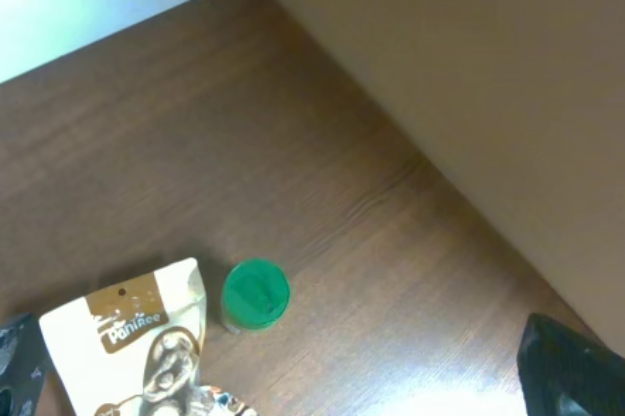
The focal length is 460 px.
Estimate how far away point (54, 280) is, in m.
0.496
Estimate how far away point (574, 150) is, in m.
0.489
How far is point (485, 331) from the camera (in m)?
0.565
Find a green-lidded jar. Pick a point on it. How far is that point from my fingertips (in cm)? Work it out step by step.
Where the fingertips would meet: pixel (284, 338), depth ≈ 9.5 cm
Green-lidded jar: pixel (256, 286), depth ≈ 45.3 cm
Forward = object depth − fingertip depth = 45.3 − 9.5 = 35.8 cm
Right of the fingertips ≈ -2.9 cm
Down from the fingertips ≈ 8.0 cm
Distance = √(forward² + right² + down²) = √(35.8² + (-2.9)² + 8.0²) = 36.8 cm
